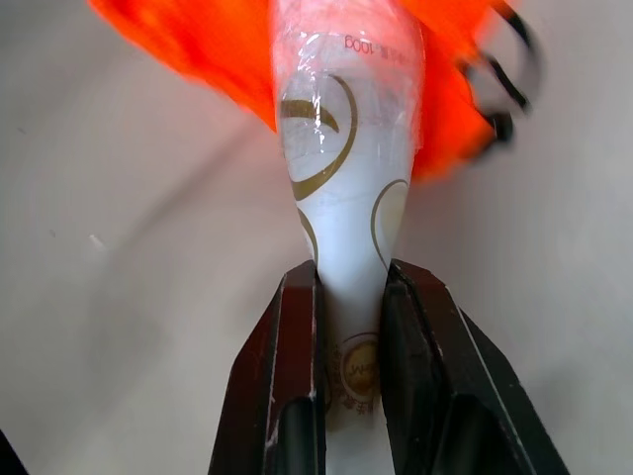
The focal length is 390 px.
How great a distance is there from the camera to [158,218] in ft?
0.513

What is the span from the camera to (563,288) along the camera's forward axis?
123mm

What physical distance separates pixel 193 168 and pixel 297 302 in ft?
0.345

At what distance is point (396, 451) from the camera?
0.225 ft

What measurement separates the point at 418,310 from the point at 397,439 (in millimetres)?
23

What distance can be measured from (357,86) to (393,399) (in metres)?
0.059

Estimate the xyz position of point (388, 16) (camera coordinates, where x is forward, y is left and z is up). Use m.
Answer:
(0.078, -0.016, 0.045)

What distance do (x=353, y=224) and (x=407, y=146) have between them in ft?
0.070

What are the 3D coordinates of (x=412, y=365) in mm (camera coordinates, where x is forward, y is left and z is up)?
(61, -16, -20)

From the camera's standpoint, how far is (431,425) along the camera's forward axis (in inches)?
2.38

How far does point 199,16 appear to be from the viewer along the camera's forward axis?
0.355 ft

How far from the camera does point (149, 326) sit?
0.146 meters

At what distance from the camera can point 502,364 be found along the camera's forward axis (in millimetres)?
61

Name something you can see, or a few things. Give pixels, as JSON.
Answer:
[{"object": "thin dark drawstring", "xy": [505, 80]}]

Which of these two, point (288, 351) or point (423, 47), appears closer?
point (288, 351)

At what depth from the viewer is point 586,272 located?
0.406 feet
